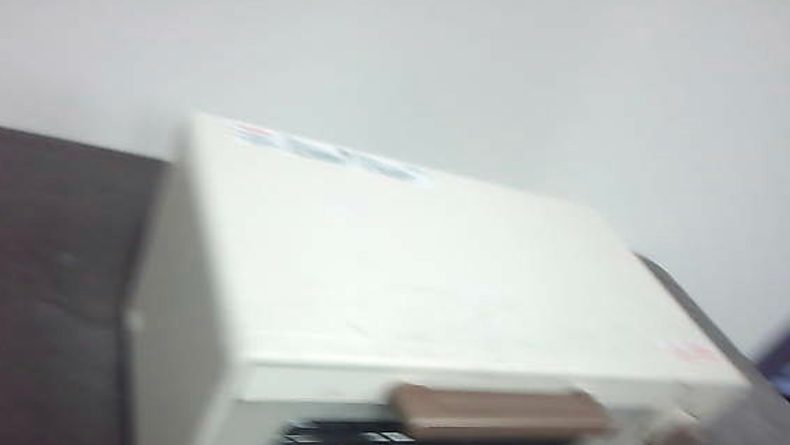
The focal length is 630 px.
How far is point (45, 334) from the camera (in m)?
0.479
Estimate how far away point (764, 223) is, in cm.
110.4
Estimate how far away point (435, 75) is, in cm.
72.8
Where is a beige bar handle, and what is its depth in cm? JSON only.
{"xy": [433, 413], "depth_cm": 29.3}
